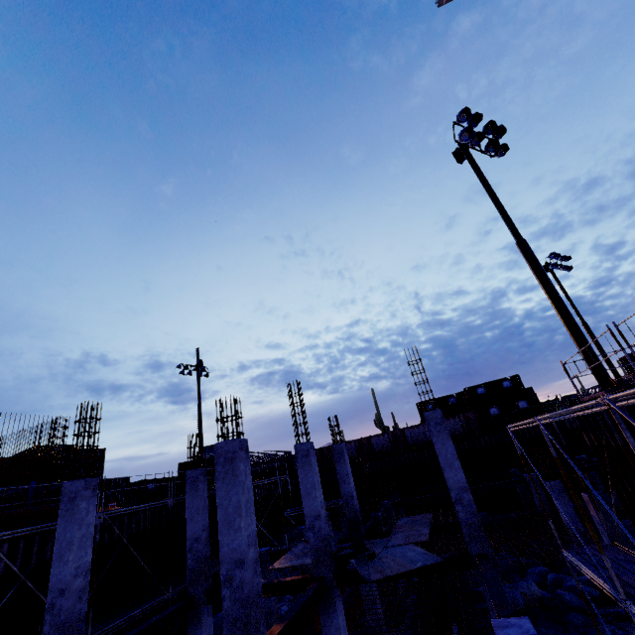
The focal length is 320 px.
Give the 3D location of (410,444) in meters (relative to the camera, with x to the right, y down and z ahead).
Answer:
(10.32, 14.07, 35.31)

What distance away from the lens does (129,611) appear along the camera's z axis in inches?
539

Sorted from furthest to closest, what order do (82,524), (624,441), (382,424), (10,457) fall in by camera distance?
(382,424), (10,457), (82,524), (624,441)

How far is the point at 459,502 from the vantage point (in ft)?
32.4

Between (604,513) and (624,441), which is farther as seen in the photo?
(604,513)

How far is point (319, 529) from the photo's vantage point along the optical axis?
10898mm

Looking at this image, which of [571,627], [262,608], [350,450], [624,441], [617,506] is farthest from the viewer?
[350,450]

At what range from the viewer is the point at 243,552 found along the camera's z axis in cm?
674

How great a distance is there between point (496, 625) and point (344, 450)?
11340 mm

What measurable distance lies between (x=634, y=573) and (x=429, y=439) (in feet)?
92.0

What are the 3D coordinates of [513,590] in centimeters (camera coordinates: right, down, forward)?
(796, 1110, 1289)

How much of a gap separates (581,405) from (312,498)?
350 inches

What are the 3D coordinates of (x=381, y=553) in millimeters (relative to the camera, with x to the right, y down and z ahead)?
(2304, 8483, 11430)

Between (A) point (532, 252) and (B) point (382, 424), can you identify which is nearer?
(A) point (532, 252)

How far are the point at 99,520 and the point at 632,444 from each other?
17.2 metres

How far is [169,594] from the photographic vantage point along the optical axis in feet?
48.8

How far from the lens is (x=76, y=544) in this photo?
27.2 ft

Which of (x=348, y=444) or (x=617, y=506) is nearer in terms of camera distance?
(x=617, y=506)

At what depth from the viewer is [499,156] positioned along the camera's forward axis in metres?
13.7

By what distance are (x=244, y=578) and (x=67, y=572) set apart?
197 inches

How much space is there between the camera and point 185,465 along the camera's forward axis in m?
27.4

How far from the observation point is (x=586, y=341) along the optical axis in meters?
9.84

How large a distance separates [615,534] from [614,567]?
501cm
